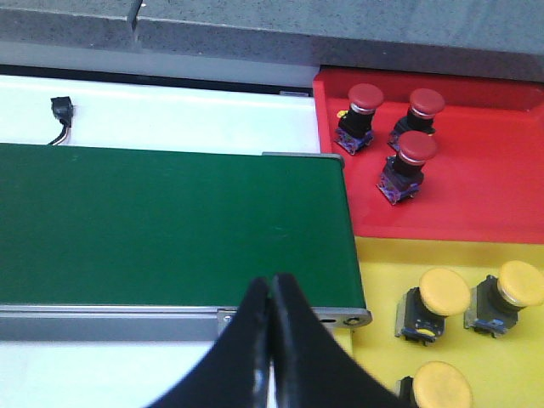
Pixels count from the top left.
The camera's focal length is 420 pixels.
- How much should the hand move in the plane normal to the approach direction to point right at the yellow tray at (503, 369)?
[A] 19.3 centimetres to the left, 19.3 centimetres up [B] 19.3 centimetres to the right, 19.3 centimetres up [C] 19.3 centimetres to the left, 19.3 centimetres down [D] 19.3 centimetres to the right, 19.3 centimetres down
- D
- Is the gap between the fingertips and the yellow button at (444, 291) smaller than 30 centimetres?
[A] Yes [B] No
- A
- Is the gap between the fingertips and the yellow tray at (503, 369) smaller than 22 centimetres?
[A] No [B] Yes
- A
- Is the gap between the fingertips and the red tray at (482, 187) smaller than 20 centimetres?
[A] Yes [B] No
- B
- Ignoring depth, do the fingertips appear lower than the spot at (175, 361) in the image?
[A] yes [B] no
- B
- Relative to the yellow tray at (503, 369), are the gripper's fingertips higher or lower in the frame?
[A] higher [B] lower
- A
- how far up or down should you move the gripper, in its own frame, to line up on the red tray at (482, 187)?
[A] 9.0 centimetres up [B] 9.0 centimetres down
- B
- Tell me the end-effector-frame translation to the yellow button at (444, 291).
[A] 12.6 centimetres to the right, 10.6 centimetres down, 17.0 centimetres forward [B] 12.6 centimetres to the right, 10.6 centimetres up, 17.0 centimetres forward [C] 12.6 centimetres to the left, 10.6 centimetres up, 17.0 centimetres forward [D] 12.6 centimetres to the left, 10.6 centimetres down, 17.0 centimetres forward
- A
